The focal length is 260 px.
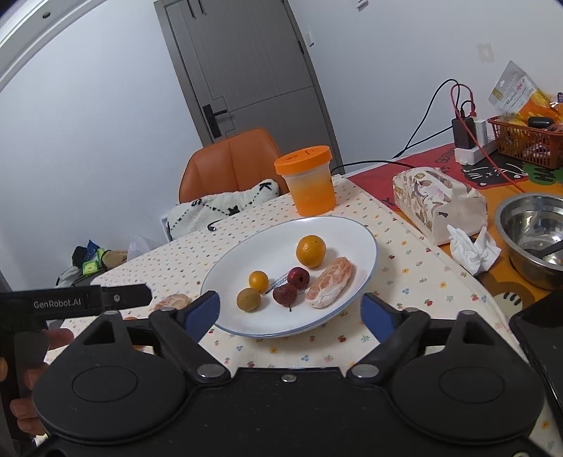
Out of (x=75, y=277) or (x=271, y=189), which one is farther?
(x=75, y=277)

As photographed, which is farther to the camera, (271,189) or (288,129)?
(288,129)

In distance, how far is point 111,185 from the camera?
1580 millimetres

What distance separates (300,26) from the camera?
142.0 centimetres

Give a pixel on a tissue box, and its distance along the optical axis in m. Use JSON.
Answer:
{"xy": [440, 204], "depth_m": 0.264}

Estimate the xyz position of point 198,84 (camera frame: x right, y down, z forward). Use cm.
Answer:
(-60.4, -98.4, 147.9)

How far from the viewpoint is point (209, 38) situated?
1362 mm

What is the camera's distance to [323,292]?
0.254m

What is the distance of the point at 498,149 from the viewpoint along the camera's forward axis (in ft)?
1.577

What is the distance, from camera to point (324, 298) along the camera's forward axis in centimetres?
25.5

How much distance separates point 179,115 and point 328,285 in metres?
1.720

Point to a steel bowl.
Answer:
(535, 235)

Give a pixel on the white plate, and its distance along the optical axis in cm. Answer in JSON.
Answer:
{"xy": [246, 253], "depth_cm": 36.6}

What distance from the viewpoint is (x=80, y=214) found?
1.573m

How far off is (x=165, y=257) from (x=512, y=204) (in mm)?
625

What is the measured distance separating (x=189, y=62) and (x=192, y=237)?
1.478 metres

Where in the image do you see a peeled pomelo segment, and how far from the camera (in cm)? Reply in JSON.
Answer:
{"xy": [329, 287], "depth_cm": 25.6}

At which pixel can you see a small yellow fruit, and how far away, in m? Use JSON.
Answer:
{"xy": [258, 280], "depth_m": 0.311}

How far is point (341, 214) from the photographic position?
1.453 ft

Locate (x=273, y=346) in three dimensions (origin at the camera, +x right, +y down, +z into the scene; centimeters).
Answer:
(-1.5, 11.3, 24.1)

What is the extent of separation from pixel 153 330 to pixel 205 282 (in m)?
0.242

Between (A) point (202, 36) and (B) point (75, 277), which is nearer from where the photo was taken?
(A) point (202, 36)
